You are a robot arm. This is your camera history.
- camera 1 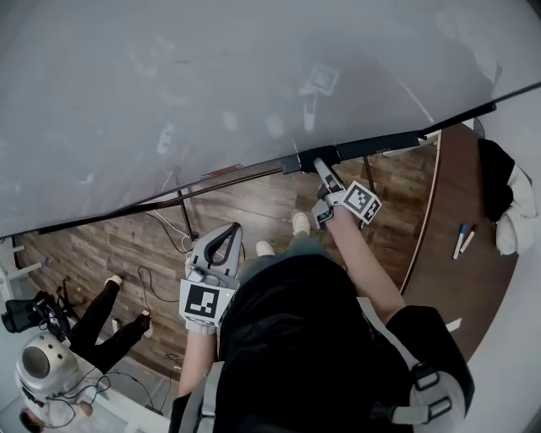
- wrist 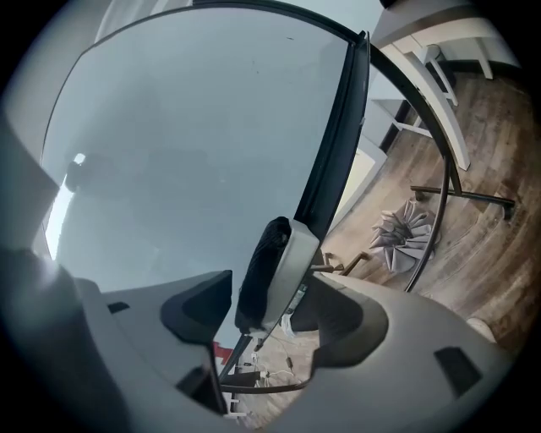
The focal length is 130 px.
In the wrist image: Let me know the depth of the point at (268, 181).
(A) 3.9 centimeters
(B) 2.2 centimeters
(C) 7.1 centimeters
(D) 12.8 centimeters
D

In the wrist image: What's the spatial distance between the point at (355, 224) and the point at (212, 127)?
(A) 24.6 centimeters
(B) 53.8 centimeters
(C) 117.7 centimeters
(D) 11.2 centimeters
C

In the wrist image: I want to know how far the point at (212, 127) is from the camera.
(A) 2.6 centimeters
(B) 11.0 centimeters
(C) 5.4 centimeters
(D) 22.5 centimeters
B

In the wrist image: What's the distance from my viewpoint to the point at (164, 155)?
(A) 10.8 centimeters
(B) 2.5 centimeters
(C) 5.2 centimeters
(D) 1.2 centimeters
A

